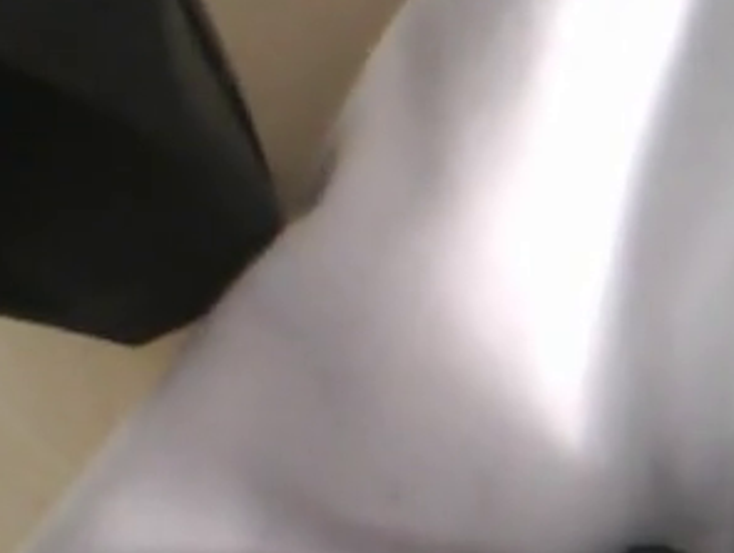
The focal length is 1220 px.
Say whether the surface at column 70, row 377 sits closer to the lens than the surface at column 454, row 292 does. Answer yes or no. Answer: No.
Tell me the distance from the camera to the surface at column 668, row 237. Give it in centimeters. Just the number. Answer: 11.4
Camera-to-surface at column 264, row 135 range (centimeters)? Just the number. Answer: 12.9
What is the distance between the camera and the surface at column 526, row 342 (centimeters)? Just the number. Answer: 11.5
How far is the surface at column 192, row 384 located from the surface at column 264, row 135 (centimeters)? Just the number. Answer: 2.7
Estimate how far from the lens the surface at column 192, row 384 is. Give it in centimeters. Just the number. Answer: 12.2
